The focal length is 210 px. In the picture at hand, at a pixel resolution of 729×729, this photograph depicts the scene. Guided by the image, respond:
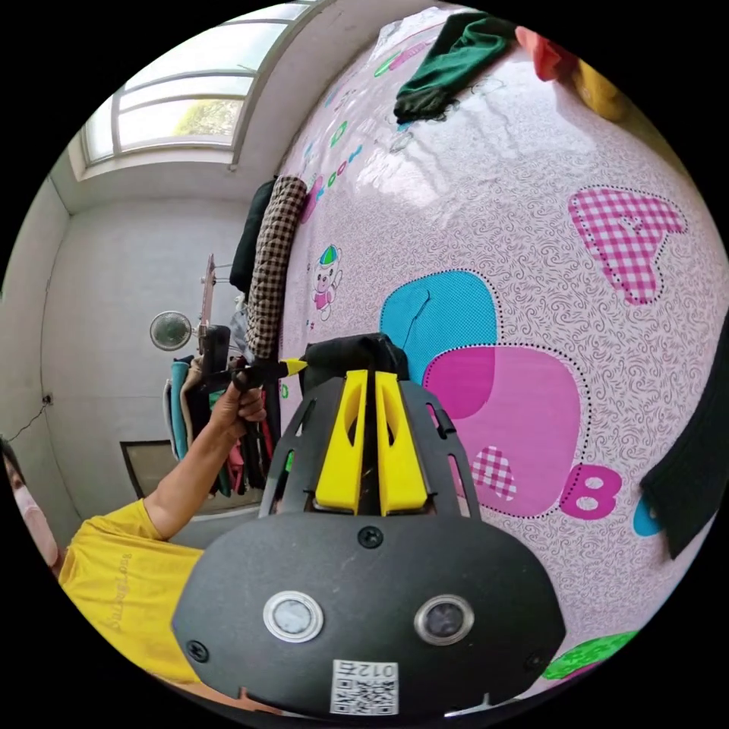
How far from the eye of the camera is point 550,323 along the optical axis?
4.12 inches

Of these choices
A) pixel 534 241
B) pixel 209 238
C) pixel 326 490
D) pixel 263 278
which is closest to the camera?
pixel 326 490

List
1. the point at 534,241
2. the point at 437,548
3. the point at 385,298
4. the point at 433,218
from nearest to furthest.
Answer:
the point at 437,548 → the point at 534,241 → the point at 433,218 → the point at 385,298

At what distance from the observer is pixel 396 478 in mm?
65

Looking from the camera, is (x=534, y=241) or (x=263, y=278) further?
(x=263, y=278)

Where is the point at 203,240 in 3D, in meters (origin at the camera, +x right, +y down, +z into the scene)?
(-1.577, -1.249, 1.456)

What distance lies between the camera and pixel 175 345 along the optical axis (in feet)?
2.965

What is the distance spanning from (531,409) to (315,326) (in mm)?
366

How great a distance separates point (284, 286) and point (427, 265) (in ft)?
1.765

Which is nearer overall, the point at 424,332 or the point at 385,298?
the point at 424,332

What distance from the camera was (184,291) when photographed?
56.04 inches

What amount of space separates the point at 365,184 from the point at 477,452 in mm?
392

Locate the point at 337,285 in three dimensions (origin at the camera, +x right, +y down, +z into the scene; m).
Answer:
(-0.048, -0.139, 0.331)

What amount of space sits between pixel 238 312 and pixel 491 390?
1382mm

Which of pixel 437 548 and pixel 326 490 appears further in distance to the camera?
pixel 326 490

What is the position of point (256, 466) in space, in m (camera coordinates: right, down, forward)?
(-0.389, 0.337, 0.646)

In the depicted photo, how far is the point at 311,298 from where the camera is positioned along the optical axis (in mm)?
417

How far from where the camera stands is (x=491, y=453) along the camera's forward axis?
0.138 meters

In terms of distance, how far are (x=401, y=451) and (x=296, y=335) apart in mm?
462

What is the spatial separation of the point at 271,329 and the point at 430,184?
22.98 inches

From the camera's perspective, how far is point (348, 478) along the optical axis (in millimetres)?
64

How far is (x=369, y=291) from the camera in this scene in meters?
0.262

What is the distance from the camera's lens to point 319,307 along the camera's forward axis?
15.17 inches
